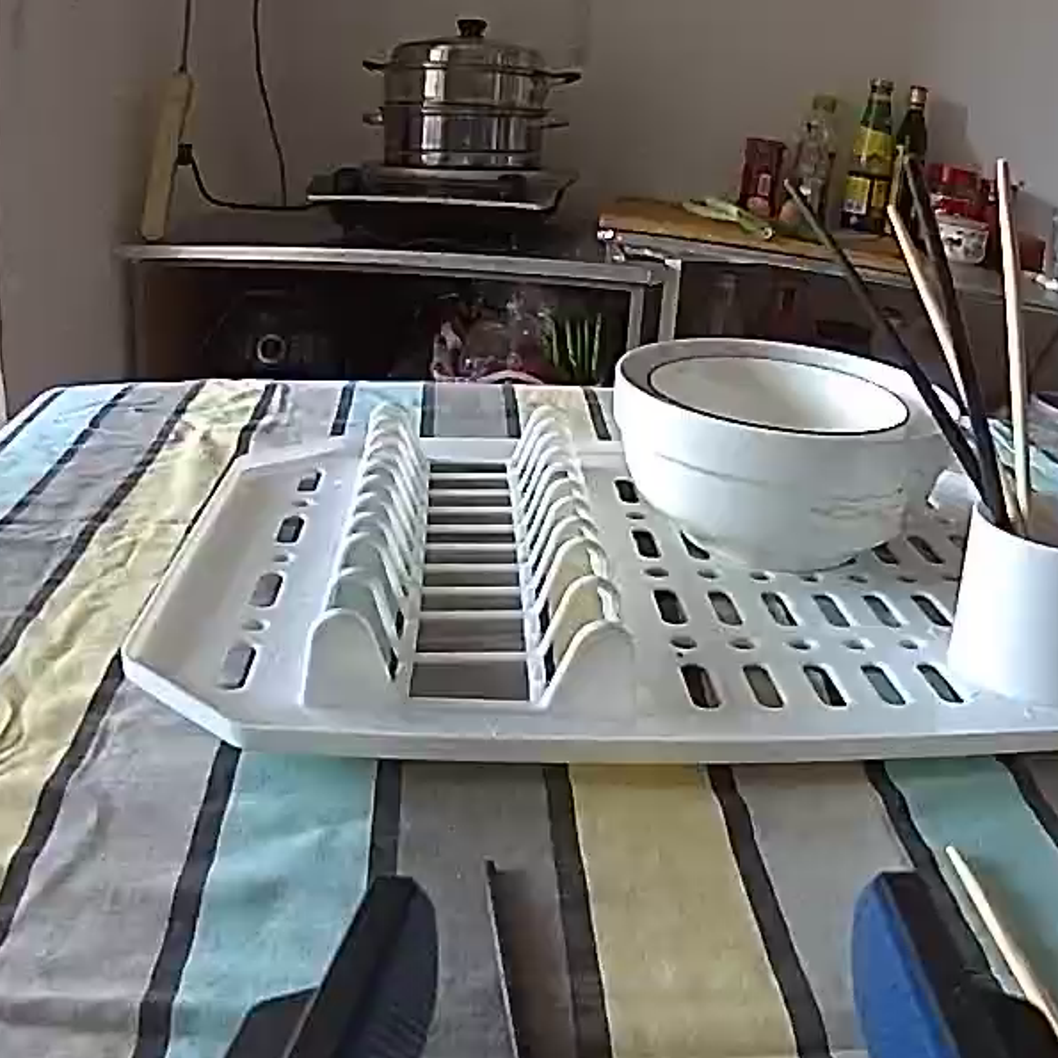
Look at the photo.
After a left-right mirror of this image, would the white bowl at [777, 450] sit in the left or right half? Left.
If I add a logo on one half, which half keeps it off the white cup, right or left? Left.
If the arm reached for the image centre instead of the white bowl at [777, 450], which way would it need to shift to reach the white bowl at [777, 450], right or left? Right.
